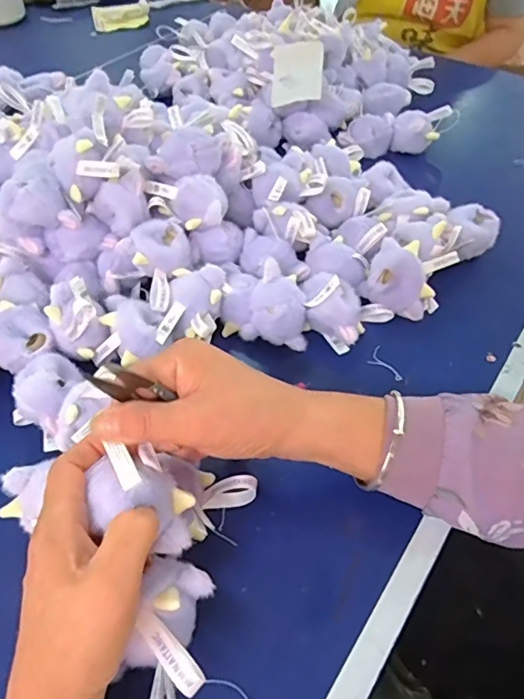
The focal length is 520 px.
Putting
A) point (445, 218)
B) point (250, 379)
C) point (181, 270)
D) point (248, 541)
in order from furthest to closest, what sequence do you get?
point (445, 218)
point (181, 270)
point (248, 541)
point (250, 379)

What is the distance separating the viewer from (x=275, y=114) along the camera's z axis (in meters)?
0.643

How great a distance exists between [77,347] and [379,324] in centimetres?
26.5

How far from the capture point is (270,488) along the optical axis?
0.368 metres

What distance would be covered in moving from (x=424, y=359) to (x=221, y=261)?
0.207 metres

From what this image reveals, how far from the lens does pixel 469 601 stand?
0.412 m

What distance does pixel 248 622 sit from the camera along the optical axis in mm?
322

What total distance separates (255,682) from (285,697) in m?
0.019

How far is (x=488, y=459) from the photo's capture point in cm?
32.0

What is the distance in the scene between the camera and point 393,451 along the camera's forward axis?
31.9cm

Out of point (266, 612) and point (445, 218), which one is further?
point (445, 218)

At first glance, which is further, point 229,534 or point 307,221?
point 307,221

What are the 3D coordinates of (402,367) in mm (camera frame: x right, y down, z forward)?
(120, 15, 442)

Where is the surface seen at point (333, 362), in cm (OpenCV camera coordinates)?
(6.2, 1.2, 44.9)

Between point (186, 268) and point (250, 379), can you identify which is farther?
point (186, 268)

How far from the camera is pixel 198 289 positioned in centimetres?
44.7

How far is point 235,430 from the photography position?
0.299 metres

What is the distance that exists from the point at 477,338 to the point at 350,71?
1.446 feet

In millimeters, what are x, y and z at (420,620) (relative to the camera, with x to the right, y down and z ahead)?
(131, 223, 425)

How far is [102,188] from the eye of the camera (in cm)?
45.5

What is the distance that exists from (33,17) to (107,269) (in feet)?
2.616

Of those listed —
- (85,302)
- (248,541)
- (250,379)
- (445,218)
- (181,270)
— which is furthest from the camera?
(445,218)

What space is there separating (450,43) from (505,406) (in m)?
0.954
